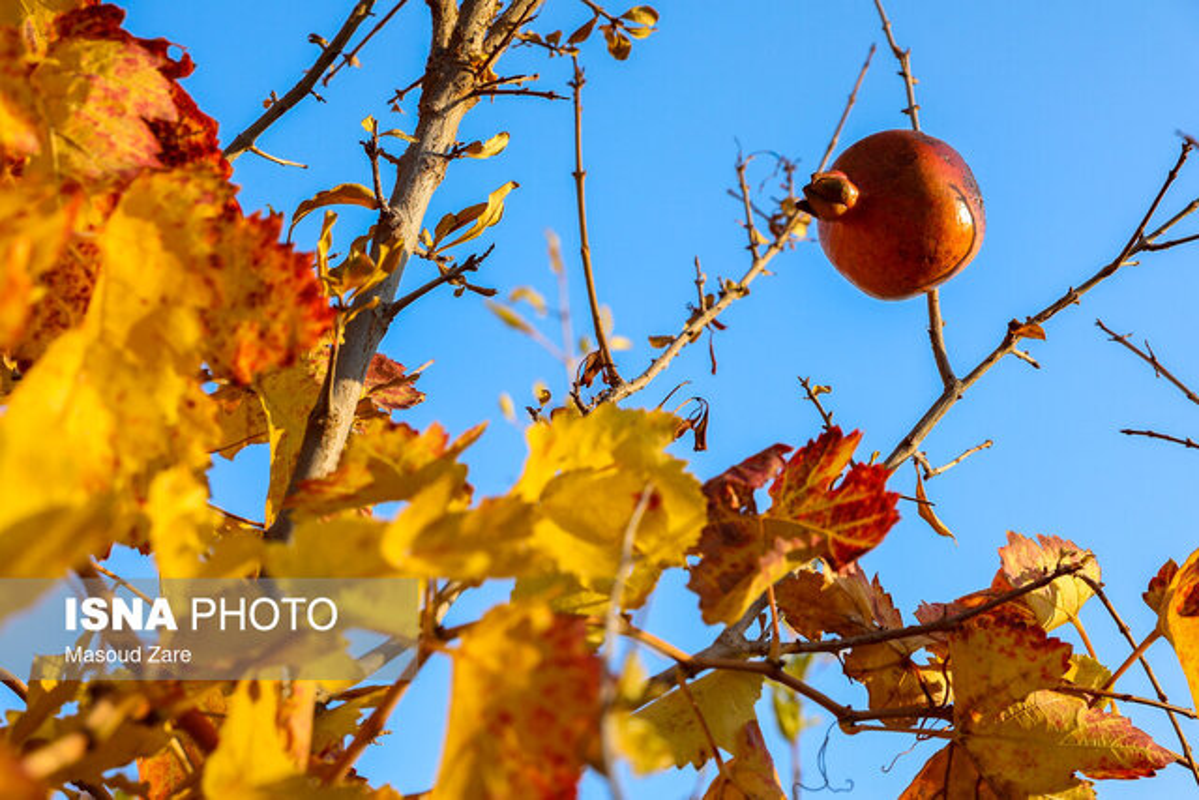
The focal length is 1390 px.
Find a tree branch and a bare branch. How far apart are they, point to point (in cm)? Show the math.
Tree branch: pixel (581, 229), depth ≈ 72.5 cm
Bare branch: pixel (725, 296), depth ≈ 89.1 cm
Gap across the image ≈ 9.3 cm
Depth gap = 89.1 - 72.5 = 16.6 cm
Total distance = √(gap across the image² + depth gap²) = √(9.3² + 16.6²) = 19.0 cm
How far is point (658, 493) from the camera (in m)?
0.470
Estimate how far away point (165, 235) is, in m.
0.443
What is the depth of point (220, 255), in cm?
44.9
